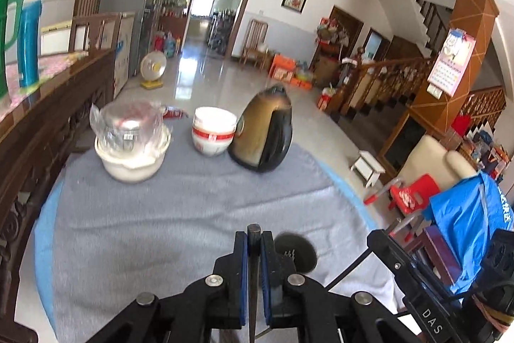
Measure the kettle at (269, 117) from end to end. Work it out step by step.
Actual span ≈ 24.1 cm
Edges: (251, 169), (281, 85)
Span in pixels = sqrt((281 - 251)^2 + (169 - 85)^2) = 89 px
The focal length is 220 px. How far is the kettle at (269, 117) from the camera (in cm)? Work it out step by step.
Distance = focal length * actual span / span in pixels = 220 * 24.1 / 89 = 59.6 cm
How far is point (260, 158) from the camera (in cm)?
58.2
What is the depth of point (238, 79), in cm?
329.9
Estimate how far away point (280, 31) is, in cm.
385.3
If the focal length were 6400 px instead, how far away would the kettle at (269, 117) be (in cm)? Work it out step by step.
Distance = focal length * actual span / span in pixels = 6400 * 24.1 / 89 = 1733.0 cm
